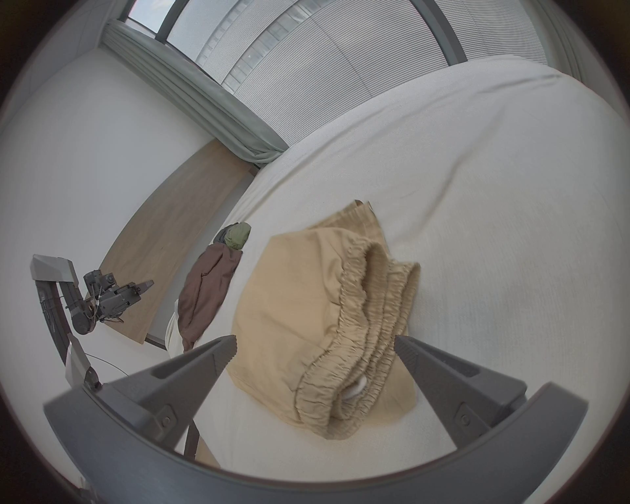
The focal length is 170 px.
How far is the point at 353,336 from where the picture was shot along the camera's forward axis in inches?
4.91

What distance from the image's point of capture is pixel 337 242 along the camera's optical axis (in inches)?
7.03

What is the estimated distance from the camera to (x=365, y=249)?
0.124 metres

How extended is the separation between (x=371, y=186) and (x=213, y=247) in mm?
566

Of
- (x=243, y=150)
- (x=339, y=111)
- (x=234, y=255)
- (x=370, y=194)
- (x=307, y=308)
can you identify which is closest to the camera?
(x=307, y=308)

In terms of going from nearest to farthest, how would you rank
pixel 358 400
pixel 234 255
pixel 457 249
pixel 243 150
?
pixel 358 400, pixel 457 249, pixel 234 255, pixel 243 150

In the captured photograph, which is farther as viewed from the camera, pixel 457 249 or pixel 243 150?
pixel 243 150

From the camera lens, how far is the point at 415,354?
6.5 cm

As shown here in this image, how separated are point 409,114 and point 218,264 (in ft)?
2.349

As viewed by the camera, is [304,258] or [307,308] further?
[304,258]

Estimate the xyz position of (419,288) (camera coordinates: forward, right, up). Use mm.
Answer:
(137, 96, -32)

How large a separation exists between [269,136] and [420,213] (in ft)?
4.349

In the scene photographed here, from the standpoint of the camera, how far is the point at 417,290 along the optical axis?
137mm

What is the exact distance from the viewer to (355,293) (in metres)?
0.127

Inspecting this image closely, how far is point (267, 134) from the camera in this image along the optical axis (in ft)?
3.575

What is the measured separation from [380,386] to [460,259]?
5.00 inches

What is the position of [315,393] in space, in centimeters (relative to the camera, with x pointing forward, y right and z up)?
(8.9, 0.1, -9.0)

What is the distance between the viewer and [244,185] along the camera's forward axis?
121.7 cm

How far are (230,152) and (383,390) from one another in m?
1.563

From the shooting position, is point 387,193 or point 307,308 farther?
point 387,193

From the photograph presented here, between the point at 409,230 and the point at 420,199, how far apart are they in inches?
1.91

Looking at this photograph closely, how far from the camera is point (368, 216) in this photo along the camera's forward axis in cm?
21.4

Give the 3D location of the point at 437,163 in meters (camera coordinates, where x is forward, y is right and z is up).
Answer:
(0.194, 0.179, 0.128)
